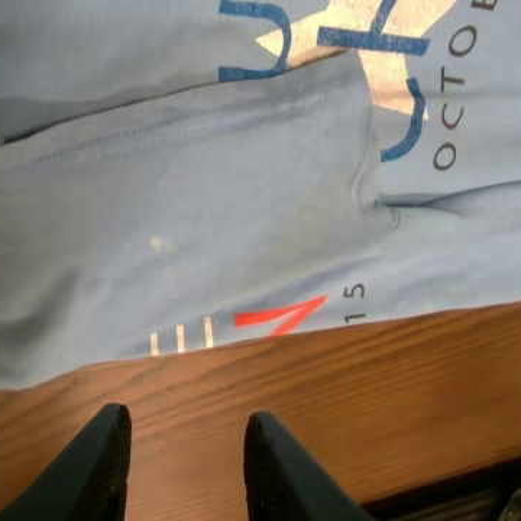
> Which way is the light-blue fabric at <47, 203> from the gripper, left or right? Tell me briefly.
Relative to my fingers, the light-blue fabric at <47, 203> is on my left.
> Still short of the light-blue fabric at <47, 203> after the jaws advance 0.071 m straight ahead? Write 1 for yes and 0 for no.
1
